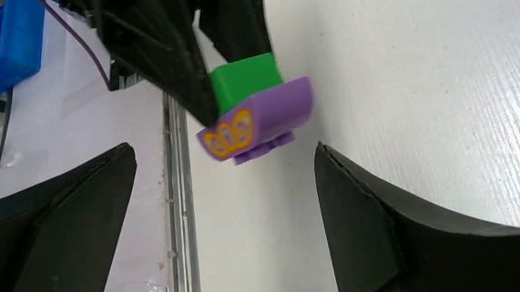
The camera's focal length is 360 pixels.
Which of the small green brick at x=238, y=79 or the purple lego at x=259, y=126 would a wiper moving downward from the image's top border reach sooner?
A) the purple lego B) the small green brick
B
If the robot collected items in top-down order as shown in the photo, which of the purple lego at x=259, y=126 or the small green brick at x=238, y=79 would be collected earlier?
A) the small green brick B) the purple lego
A
